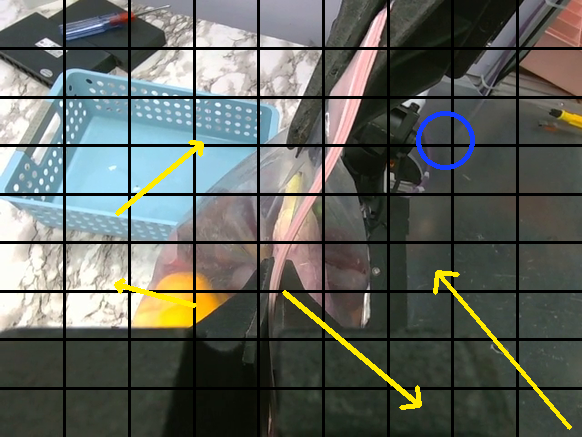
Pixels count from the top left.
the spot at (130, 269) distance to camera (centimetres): 45
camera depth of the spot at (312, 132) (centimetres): 12
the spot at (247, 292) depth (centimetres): 10
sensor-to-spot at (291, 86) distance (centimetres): 65
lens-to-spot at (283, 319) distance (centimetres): 8
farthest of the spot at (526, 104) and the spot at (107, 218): spot at (526, 104)
